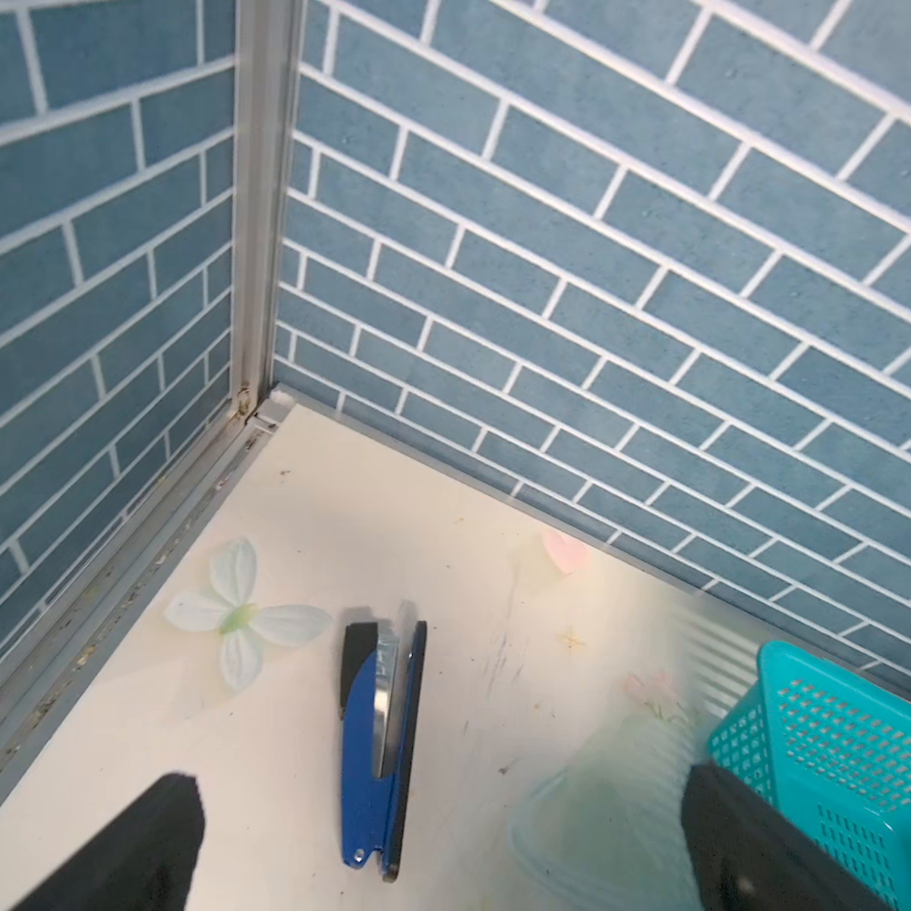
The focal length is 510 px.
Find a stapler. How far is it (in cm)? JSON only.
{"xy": [374, 783], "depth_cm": 33.0}
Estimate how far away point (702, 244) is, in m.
0.37
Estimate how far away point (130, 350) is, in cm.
36.9
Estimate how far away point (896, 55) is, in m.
0.28
